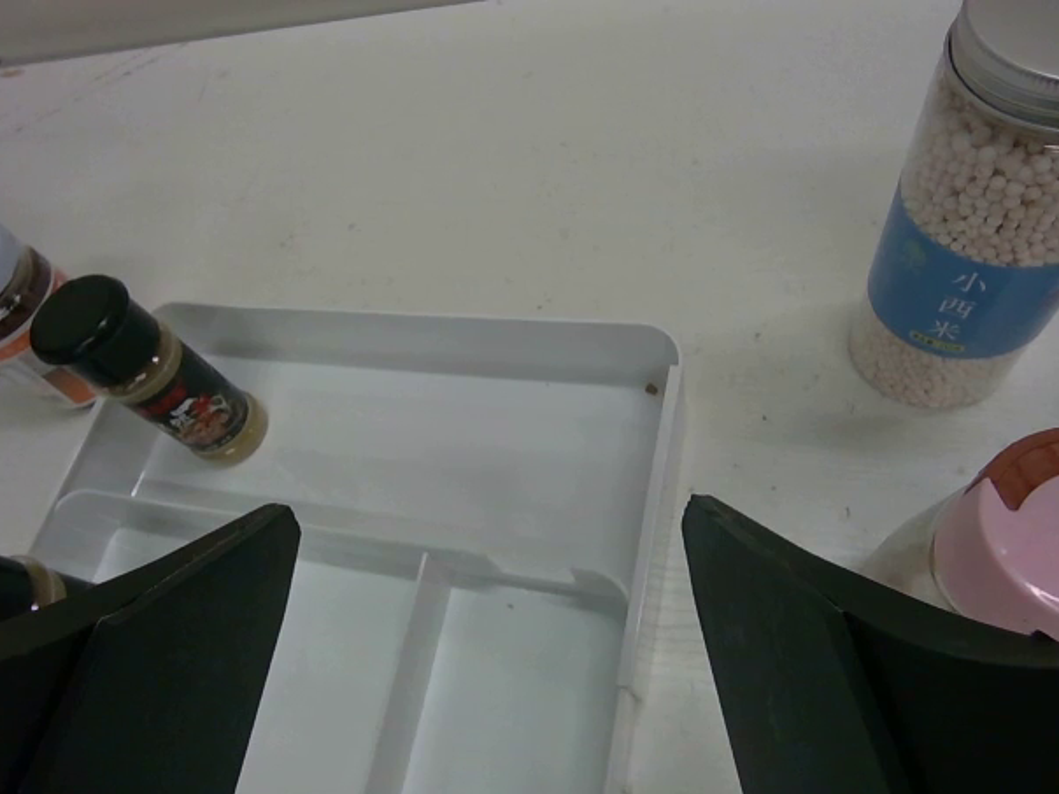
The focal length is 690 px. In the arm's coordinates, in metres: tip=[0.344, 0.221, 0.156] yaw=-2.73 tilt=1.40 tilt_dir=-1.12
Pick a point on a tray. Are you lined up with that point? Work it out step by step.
Tray: pixel (470, 468)
Spot straight below the gripper: (590, 646)
Error right in the picture ≈ -0.049 m
Error up in the picture ≈ 0.080 m
Picture right, in the arm's axes = (cos(yaw), sin(yaw)) = (cos(-2.73), sin(-2.73)) = (-0.916, -0.400)
Picture up, in the arm's axes = (-sin(yaw), cos(yaw)) = (0.400, -0.916)
Move = error right × picture right + error up × picture up = -0.049 × (-0.916, -0.400) + 0.080 × (0.400, -0.916) = (0.077, -0.054) m
New position = tip + move = (0.344, 0.221) + (0.077, -0.054) = (0.421, 0.167) m
Length of the move = √(0.077² + (-0.054)²) = 0.094 m
Lined up (within 0.02 m)? 0.094 ≥ 0.02, so no
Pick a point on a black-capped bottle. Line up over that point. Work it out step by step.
Black-capped bottle: pixel (93, 332)
Spot straight below the gripper: (590, 646)
Error right in the picture ≈ -0.159 m
Error up in the picture ≈ 0.100 m
Picture right, in the arm's axes = (cos(yaw), sin(yaw)) = (cos(-2.73), sin(-2.73)) = (-0.916, -0.400)
Picture up, in the arm's axes = (-sin(yaw), cos(yaw)) = (0.400, -0.916)
Move = error right × picture right + error up × picture up = -0.159 × (-0.916, -0.400) + 0.100 × (0.400, -0.916) = (0.186, -0.028) m
New position = tip + move = (0.344, 0.221) + (0.186, -0.028) = (0.530, 0.193) m
Length of the move = √(0.186² + (-0.028)²) = 0.188 m
Lined up to begin with (within 0.02 m)? 0.188 ≥ 0.02, so no
